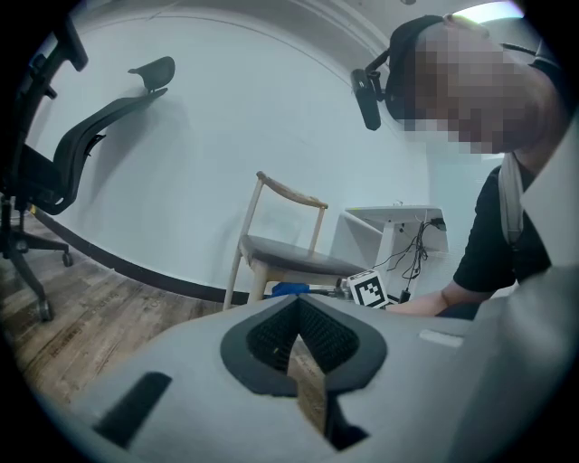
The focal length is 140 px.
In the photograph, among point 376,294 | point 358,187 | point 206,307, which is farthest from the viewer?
point 358,187

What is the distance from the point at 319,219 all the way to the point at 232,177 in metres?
0.511

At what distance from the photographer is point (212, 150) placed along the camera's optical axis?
59.6 cm

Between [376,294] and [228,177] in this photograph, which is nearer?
[376,294]

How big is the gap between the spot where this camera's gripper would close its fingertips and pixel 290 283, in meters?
0.181

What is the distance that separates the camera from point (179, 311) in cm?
44.5

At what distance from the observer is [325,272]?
0.297m

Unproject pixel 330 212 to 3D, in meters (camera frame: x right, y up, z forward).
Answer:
(0.263, 0.122, 0.930)

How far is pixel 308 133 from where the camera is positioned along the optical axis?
82.2cm

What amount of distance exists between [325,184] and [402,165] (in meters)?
1.396

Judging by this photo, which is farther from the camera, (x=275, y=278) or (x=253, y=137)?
(x=253, y=137)

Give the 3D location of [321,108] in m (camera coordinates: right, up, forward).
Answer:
(0.226, 0.963, 0.856)

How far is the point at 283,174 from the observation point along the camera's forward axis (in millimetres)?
770

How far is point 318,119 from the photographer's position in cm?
85.0

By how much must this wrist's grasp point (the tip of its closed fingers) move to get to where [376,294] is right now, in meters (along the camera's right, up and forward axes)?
(0.152, -0.069, 0.113)

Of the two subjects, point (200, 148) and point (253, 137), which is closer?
point (200, 148)

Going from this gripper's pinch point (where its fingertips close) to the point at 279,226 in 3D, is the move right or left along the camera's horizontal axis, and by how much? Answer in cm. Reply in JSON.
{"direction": "left", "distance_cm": 8.8}

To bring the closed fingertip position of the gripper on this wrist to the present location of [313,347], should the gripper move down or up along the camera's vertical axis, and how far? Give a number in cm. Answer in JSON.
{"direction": "down", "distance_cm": 3.5}

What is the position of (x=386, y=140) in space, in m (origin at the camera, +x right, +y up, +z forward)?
(1.098, 1.055, 1.242)

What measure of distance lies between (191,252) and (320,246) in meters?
0.772

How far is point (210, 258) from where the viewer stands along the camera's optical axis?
63.3 cm

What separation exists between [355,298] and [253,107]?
41.30 inches

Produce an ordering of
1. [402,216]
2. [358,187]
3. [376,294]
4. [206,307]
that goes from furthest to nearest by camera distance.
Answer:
1. [358,187]
2. [402,216]
3. [206,307]
4. [376,294]

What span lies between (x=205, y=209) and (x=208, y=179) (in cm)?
15.4

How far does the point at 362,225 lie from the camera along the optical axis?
1090 millimetres

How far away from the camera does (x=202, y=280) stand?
616 mm

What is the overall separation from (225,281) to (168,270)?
0.308m
